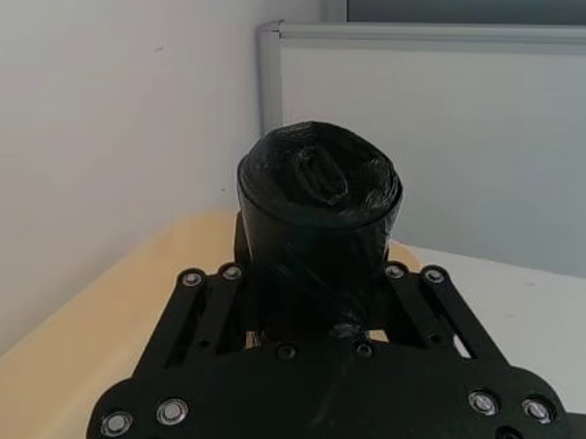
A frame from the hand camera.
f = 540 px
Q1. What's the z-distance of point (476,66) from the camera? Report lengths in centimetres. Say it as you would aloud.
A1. Sixty-seven centimetres

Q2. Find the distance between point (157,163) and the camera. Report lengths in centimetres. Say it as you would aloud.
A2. Fifty-seven centimetres

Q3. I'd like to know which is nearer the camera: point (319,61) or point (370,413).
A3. Point (370,413)

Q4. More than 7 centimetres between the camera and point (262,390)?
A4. Yes

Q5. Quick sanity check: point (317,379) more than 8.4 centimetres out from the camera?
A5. Yes

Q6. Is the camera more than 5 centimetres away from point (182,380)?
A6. Yes

